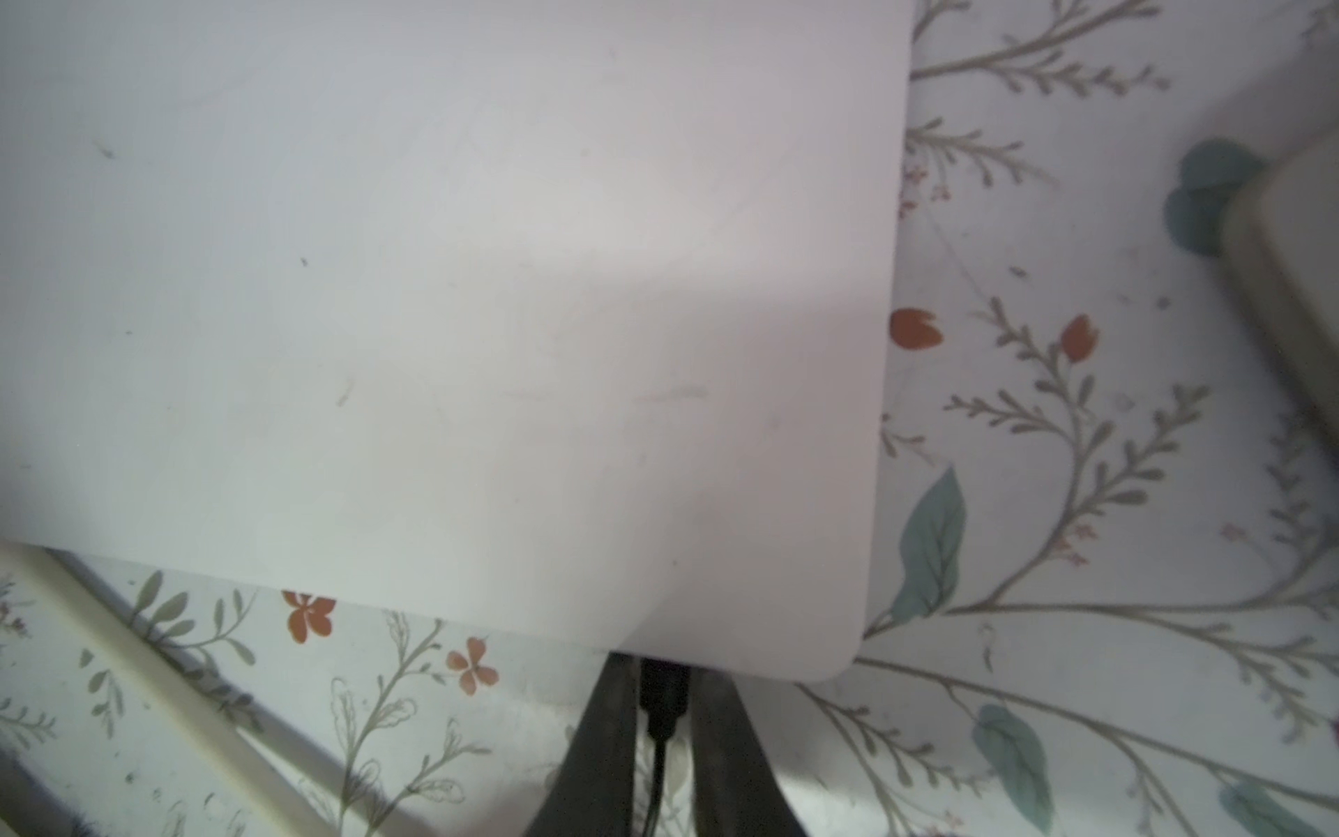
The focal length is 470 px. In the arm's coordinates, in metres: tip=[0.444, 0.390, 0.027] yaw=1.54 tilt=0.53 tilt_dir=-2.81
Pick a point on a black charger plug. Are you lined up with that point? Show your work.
Black charger plug: pixel (663, 699)
Spot straight below the gripper: (666, 677)
Error right in the image ~ -0.001 m
Error up in the image ~ -0.004 m
Image right, in the arm's axes = (cos(yaw), sin(yaw)) = (cos(1.54), sin(1.54)) = (0.031, 1.000)
Image up, in the arm's axes = (-sin(yaw), cos(yaw)) = (-1.000, 0.031)
Move = error right * image right + error up * image up = -0.001 * (0.031, 1.000) + (-0.004) * (-1.000, 0.031) = (0.004, -0.001) m
Target = tip + move = (0.444, 0.390) + (0.004, -0.001) = (0.448, 0.389) m
Length of the move = sqrt(0.004**2 + (-0.001)**2) = 0.004 m
Lined up (within 0.02 m)? 0.004 < 0.02, so yes
